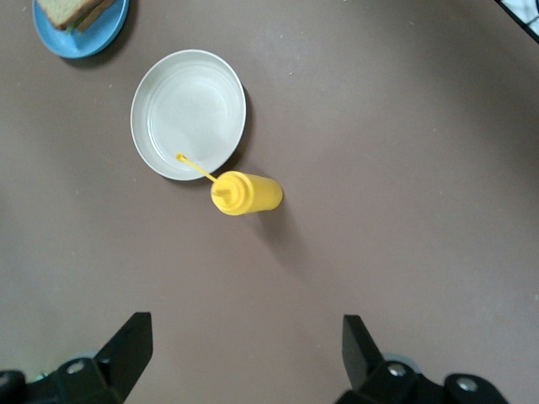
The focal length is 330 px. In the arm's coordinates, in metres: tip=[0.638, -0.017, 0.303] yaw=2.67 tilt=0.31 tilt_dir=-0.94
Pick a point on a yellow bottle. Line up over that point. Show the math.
Yellow bottle: pixel (238, 193)
Spot straight below the gripper: (323, 249)
Gap right in the image ≈ -0.067 m
Gap up in the image ≈ 0.075 m
Image right, in the arm's axes = (cos(yaw), sin(yaw)) = (cos(2.67), sin(2.67)) = (-0.891, 0.454)
Image up, in the arm's axes = (-sin(yaw), cos(yaw)) = (-0.454, -0.891)
Move = gap right · image right + gap up · image up = -0.067 · (-0.891, 0.454) + 0.075 · (-0.454, -0.891) = (0.026, -0.097) m
Target = tip + move = (0.638, -0.017) + (0.026, -0.097) = (0.664, -0.114) m
Length of the move = √(0.026² + (-0.097)²) = 0.100 m
Lined up already (within 0.02 m)? 0.100 ≥ 0.02, so no
